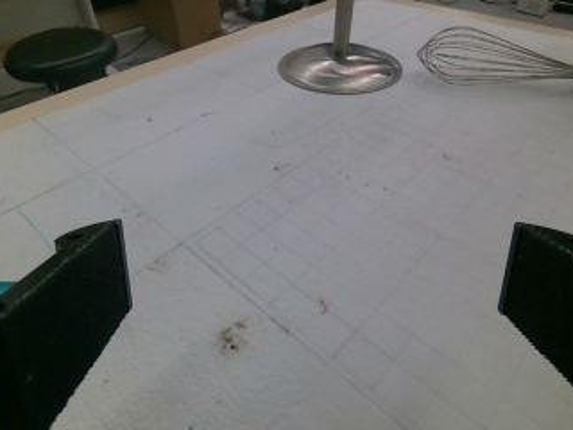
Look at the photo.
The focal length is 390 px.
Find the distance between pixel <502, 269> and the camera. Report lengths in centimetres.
The depth is 25.0 cm.

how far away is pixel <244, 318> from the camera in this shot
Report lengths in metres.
Approximately 0.224 m.

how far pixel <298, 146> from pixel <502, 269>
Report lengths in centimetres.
approx 19.1 cm

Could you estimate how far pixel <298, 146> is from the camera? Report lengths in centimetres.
The depth is 35.4 cm.

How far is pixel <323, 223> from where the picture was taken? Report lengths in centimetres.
About 28.2 cm.

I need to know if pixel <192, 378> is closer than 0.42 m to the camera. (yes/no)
Yes

